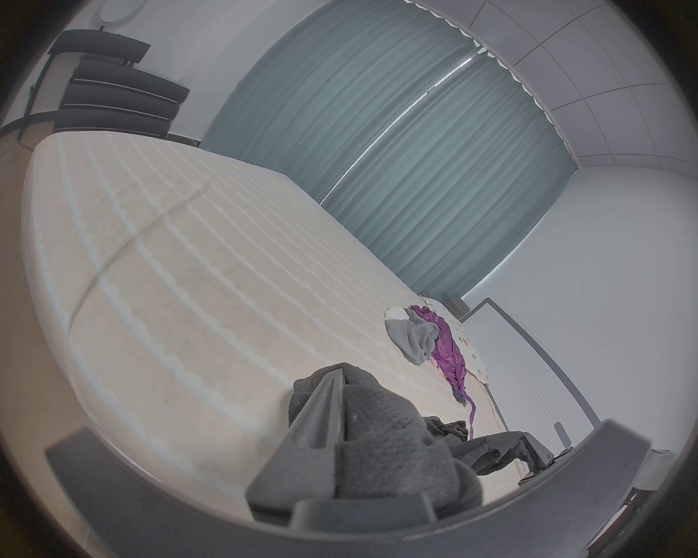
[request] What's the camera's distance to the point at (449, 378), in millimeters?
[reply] 640 millimeters
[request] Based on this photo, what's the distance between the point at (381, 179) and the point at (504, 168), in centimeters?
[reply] 122.2 centimeters
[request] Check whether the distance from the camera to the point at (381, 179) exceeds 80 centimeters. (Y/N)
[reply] Y
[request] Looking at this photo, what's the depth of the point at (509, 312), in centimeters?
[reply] 119.3 centimeters
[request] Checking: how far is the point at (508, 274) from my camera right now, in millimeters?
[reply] 1440 millimeters
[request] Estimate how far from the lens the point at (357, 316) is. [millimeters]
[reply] 517 millimeters
